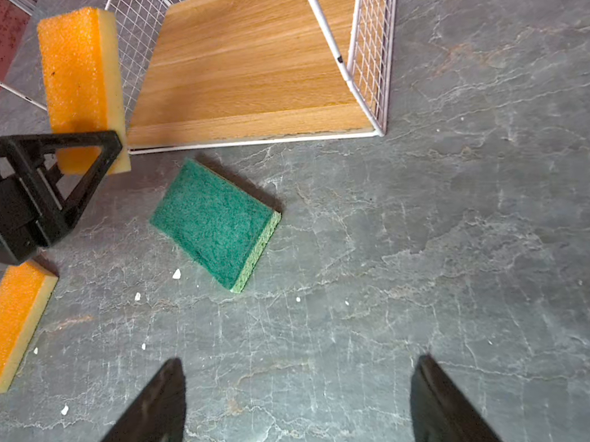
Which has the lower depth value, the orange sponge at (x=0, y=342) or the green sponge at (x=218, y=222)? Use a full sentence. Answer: Comparing the orange sponge at (x=0, y=342) with the green sponge at (x=218, y=222), the nearer to the camera is the green sponge.
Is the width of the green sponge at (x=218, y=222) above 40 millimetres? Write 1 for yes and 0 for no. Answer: 1
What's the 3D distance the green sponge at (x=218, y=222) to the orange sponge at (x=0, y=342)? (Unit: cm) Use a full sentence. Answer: The 3D distance between the green sponge at (x=218, y=222) and the orange sponge at (x=0, y=342) comes to 28.7 centimetres.
